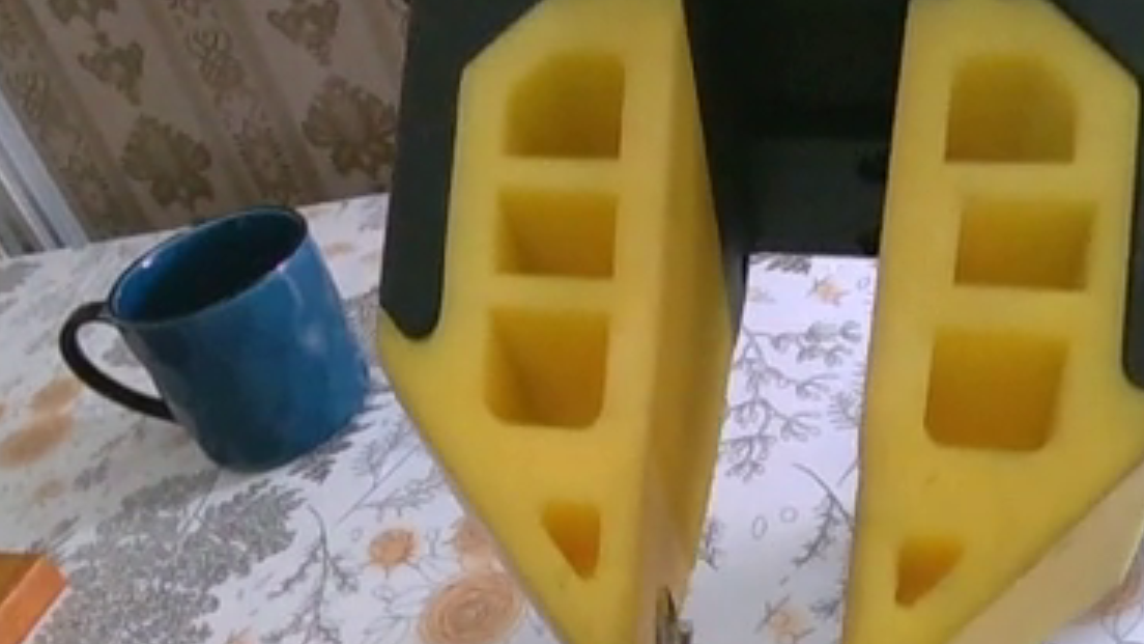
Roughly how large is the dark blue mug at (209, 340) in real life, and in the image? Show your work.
True size ≈ 11.3 cm
Edge pixels: (161, 243), (272, 466)
Size in the image = √((272 - 161)² + (466 - 243)²) = 249 px
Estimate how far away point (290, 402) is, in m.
0.512
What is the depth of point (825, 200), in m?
0.155
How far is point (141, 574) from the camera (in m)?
0.493
